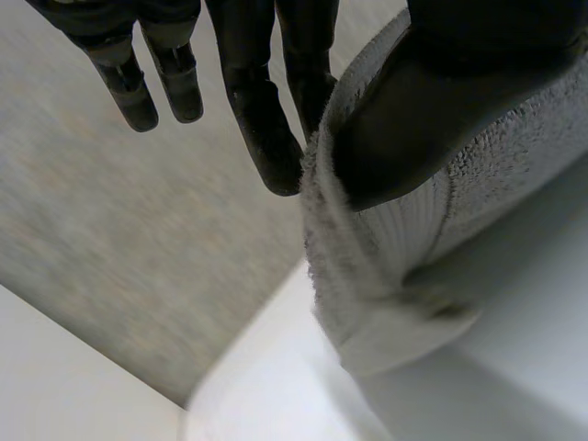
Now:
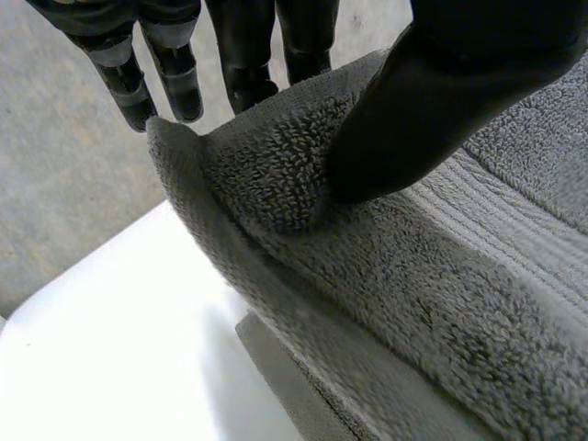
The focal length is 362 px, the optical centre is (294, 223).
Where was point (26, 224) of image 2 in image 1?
[184, 327]
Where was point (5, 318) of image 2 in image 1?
[184, 408]
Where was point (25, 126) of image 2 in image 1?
[171, 250]
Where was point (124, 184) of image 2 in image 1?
[250, 276]
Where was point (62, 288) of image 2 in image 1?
[221, 377]
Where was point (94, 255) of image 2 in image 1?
[239, 343]
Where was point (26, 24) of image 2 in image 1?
[160, 175]
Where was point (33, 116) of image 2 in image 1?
[175, 241]
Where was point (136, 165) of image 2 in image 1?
[256, 258]
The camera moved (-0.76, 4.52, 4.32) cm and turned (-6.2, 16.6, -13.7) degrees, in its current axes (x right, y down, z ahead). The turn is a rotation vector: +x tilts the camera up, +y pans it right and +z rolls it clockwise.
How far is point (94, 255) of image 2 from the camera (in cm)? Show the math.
Same point in image 1: (239, 343)
Lens distortion: small
With the camera's turn undone = (239, 343) rotated by (6.2, -16.6, 13.7) degrees = (102, 280)
Parallax in y = 280 − 255 = 25 px
Pixels from centre = 280 − 223 = 57 px
Depth = (focal length × move down − pixels from centre × move ahead) ÷ parallax = (362 × 4.52 − 57 × 4.32) ÷ 25 = (1636.24 − 246.24) ÷ 25 = 1390 ÷ 25 = 55.6 cm
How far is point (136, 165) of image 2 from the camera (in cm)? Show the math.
Same point in image 1: (256, 258)
Lens distortion: small
With the camera's turn undone = (256, 258) rotated by (6.2, -16.6, 13.7) degrees = (141, 196)
Parallax in y = 196 − 165 = 31 px
Pixels from centre = 196 − 223 = -27 px
Depth = (focal length × move down − pixels from centre × move ahead) ÷ parallax = (362 × 4.52 − (-27) × 4.32) ÷ 31 = (1636.24 − (-116.64)) ÷ 31 = 1752.88 ÷ 31 = 56.5 cm
